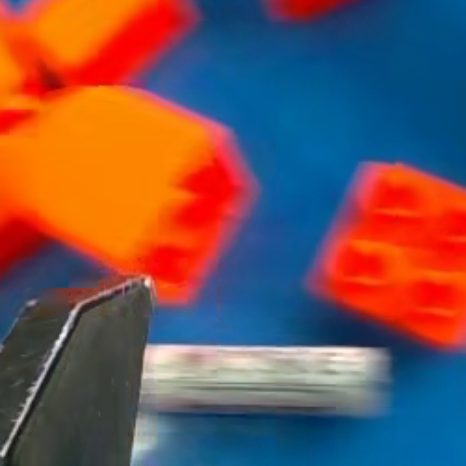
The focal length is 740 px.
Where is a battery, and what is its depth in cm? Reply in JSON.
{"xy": [184, 379], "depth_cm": 13.5}
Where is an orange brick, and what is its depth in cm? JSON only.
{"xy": [116, 10], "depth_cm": 15.7}
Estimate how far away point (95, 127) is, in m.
0.135
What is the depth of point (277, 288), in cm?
14.9
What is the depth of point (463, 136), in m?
0.154
